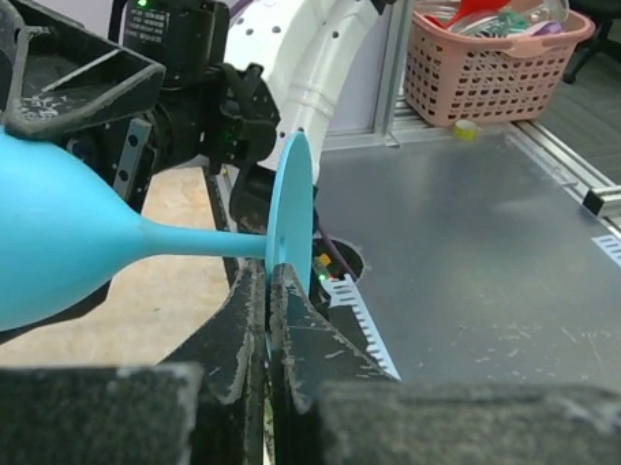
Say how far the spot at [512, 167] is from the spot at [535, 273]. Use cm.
24.4 centimeters
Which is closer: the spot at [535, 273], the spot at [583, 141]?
the spot at [535, 273]
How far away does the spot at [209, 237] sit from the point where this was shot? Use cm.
17.1 centimeters
